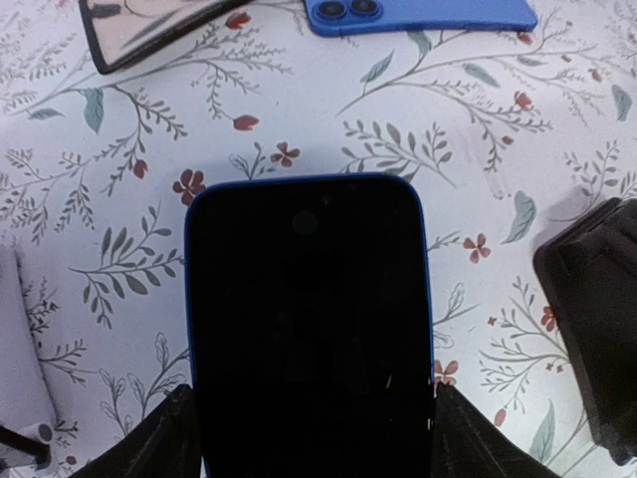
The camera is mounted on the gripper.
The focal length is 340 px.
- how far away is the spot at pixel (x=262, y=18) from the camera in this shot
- 16.7 centimeters.
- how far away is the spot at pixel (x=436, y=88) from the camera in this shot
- 15.1 centimeters.
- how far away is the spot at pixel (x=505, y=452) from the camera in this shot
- 5.6 centimeters.
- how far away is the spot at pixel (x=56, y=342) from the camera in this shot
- 13.3 centimeters.
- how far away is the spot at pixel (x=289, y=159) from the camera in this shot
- 14.6 centimeters.
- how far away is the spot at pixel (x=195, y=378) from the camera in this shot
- 9.0 centimeters.
